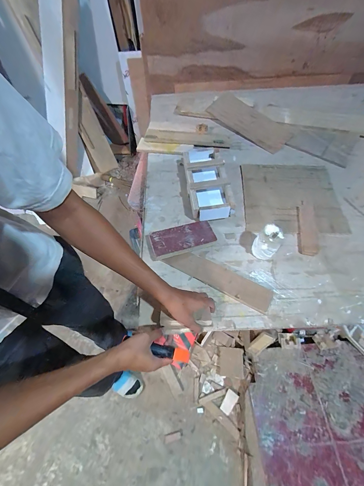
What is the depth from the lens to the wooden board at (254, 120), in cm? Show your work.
Edge pixels: (213, 102), (286, 143)
Actual span across the view ≈ 36.0 cm
Span in the image = √((286 − 213)² + (143 − 102)²) = 84 px
Focal length ≈ 210 px
Distance = focal length × actual span ÷ span in the image = 210 × 36.0 ÷ 84 = 90.0 cm
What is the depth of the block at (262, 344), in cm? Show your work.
Edge pixels: (248, 354), (271, 336)
Actual span across the view ≈ 14.0 cm
Span in the image = √((271 − 248)² + (354 − 336)²) = 29 px
Distance = focal length × actual span ÷ span in the image = 210 × 14.0 ÷ 29 = 101.4 cm
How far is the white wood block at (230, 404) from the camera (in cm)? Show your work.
Edge pixels: (234, 392), (223, 413)
Actual span across the view ≈ 11.4 cm
Span in the image = √((234 − 223)² + (413 − 392)²) = 24 px
Distance = focal length × actual span ÷ span in the image = 210 × 11.4 ÷ 24 = 99.8 cm
